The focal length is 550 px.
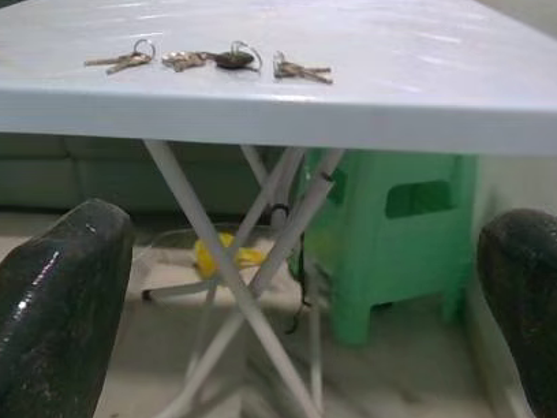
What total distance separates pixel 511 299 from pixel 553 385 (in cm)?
1.5

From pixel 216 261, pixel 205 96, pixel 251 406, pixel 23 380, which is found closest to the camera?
pixel 23 380

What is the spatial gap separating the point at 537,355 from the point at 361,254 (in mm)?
1084

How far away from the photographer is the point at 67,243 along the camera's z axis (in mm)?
78

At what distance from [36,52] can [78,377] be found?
22.33 inches

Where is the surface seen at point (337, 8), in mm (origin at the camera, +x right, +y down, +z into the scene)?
(92, -312, 856)

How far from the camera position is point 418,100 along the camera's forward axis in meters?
0.46

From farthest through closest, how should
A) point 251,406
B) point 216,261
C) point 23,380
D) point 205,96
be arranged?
point 251,406 > point 216,261 > point 205,96 > point 23,380

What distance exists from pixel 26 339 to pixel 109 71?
0.48m

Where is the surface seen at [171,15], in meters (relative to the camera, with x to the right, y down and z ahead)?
(-0.153, -0.275, 0.773)

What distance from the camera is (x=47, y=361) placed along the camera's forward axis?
0.06 metres

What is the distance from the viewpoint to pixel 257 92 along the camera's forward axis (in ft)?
1.51

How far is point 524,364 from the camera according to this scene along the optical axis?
8.9 centimetres

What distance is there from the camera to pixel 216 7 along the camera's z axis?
0.84 meters

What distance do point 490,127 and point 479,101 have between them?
25mm

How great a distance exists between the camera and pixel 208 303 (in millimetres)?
1136

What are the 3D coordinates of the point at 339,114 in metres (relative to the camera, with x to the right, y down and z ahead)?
(0.049, -0.078, 0.454)

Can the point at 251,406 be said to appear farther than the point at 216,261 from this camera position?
Yes

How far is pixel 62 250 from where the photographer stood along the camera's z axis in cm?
7.6

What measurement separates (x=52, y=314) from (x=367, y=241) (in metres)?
1.10

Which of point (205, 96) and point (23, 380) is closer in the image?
point (23, 380)

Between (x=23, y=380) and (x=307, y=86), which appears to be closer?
(x=23, y=380)

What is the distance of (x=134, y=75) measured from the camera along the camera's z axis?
19.49 inches
